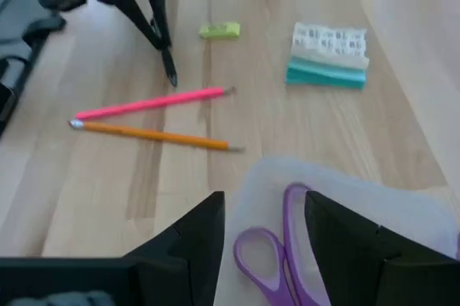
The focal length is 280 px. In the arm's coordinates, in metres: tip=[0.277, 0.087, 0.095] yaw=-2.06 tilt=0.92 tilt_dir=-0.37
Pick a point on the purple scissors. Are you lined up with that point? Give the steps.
Purple scissors: at (285, 246)
Going straight down, the gripper lands at: (275, 254)
Gap right in the picture ~ 0.007 m
Gap up in the picture ~ 0.005 m
Picture right, in the arm's axes = (cos(yaw), sin(yaw)) = (cos(-2.06), sin(-2.06)) = (-0.470, -0.883)
Picture up, in the arm's axes = (-sin(yaw), cos(yaw)) = (0.883, -0.470)
Move = gap right * picture right + gap up * picture up = 0.007 * (-0.470, -0.883) + 0.005 * (0.883, -0.470) = (0.001, -0.009) m
New position = tip + move = (0.277, 0.087) + (0.001, -0.009) = (0.278, 0.078) m
Length of the move = sqrt(0.001**2 + (-0.009)**2) = 0.009 m
Lined up (within 0.02 m)? 0.009 < 0.02, so yes
